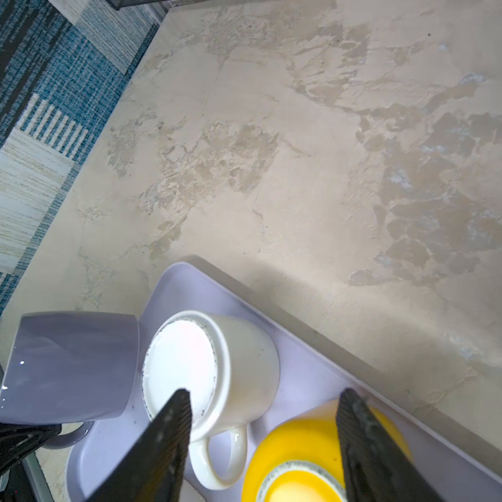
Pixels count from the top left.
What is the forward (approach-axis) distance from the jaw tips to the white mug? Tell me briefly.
The approach-axis offset between the TCP and the white mug is 73mm.
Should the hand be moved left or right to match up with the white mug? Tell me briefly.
For alignment with the white mug, the direction of travel is left.
